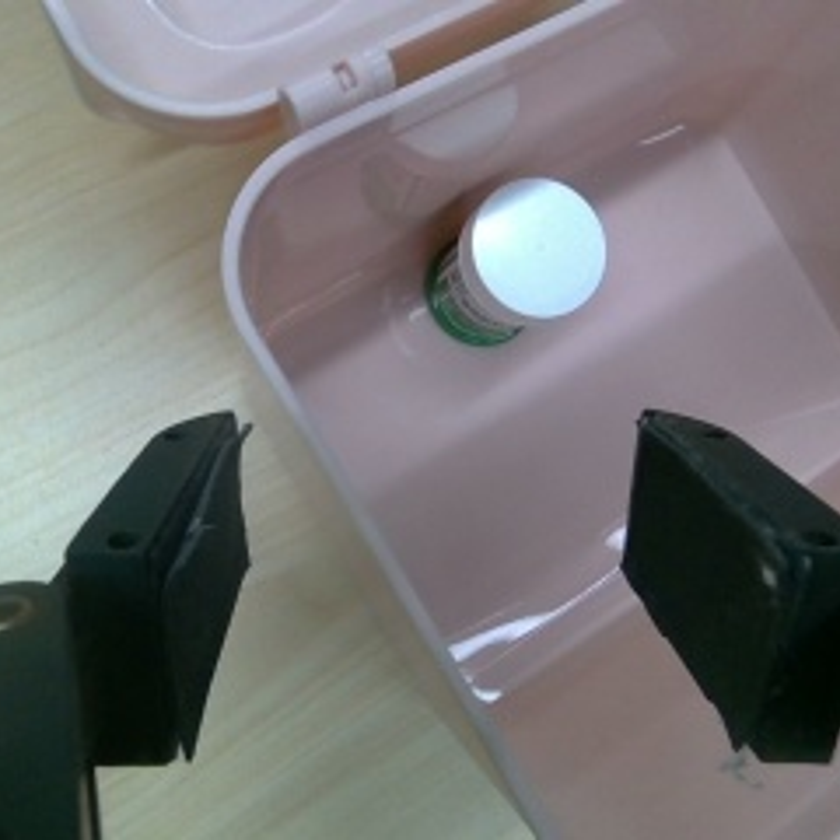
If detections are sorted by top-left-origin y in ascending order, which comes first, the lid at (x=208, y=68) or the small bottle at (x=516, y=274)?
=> The lid
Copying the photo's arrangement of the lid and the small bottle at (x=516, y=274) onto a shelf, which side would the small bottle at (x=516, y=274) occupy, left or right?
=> Right
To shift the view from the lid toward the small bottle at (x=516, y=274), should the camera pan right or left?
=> Right
